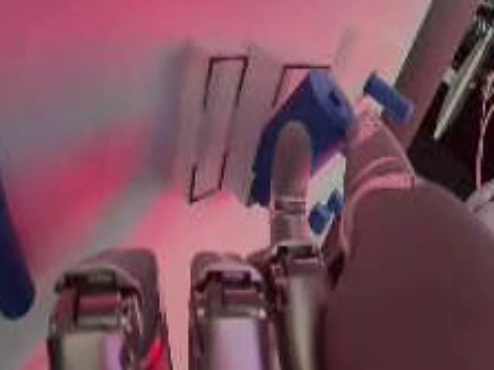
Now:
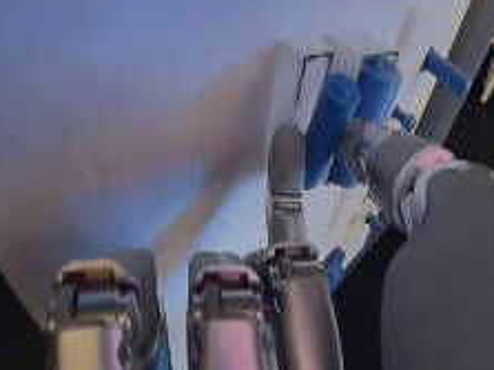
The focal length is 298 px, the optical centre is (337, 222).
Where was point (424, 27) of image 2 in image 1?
[366, 50]
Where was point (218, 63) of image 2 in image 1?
[116, 57]
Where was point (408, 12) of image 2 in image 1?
[346, 29]
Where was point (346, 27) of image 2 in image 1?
[271, 35]
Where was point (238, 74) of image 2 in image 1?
[140, 72]
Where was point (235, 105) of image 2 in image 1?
[138, 107]
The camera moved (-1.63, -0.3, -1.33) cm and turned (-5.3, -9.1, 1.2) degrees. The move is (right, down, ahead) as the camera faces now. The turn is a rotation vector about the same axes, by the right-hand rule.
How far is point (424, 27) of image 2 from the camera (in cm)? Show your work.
Match in image 1: (366, 50)
Lens distortion: too large to triangulate
Estimated depth: about 20.6 cm
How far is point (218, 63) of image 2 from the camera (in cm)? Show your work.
Match in image 1: (116, 57)
Lens distortion: too large to triangulate
Estimated depth: about 8.9 cm
